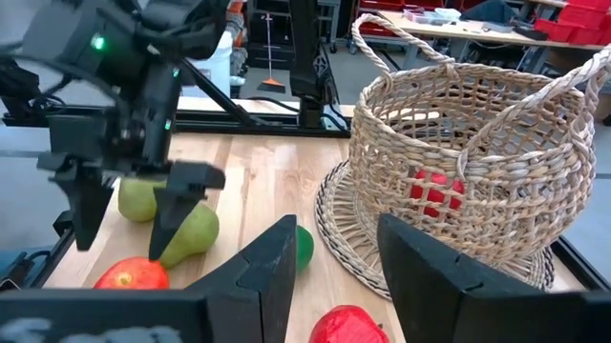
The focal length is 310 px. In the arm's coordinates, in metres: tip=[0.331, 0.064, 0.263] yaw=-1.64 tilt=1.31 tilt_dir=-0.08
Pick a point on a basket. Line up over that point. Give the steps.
Basket: at (469, 152)
Going straight down, the gripper lands: below the image
Offset right in the image ≈ 0.152 m
Offset up in the image ≈ 0.179 m
Image right, in the arm's axes = (cos(yaw), sin(yaw)) = (cos(-1.64), sin(-1.64)) = (-0.069, -0.998)
Image up, in the arm's axes = (-sin(yaw), cos(yaw)) = (0.998, -0.069)
Move = offset right * image right + offset up * image up = 0.152 * (-0.069, -0.998) + 0.179 * (0.998, -0.069) = (0.168, -0.164) m
Target = tip + move = (0.331, 0.064) + (0.168, -0.164) = (0.499, -0.100) m
Length of the move = sqrt(0.168^2 + (-0.164)^2) = 0.235 m
Lined up already (within 0.02 m)? 0.235 >= 0.02, so no
